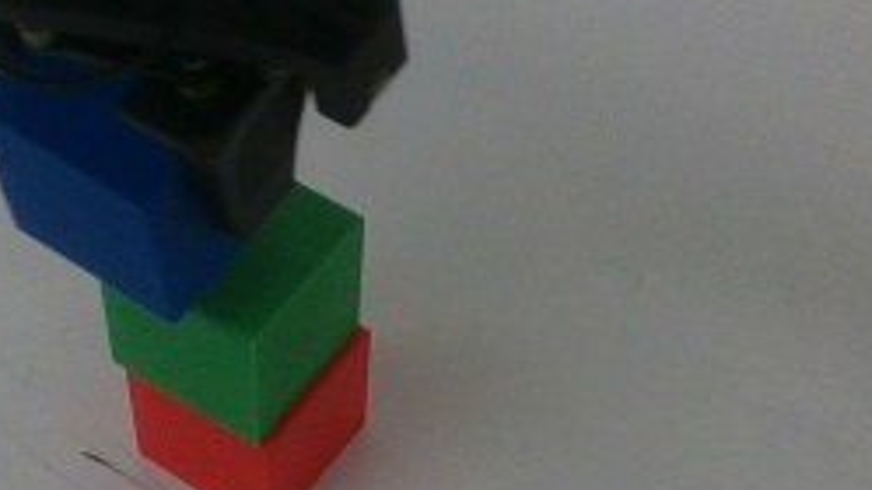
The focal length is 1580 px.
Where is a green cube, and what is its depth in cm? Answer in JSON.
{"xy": [257, 334], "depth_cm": 39.4}
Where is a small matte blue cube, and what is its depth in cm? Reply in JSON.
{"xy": [103, 201], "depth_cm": 35.2}
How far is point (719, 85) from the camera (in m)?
0.59
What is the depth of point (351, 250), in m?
0.42
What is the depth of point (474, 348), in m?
0.52
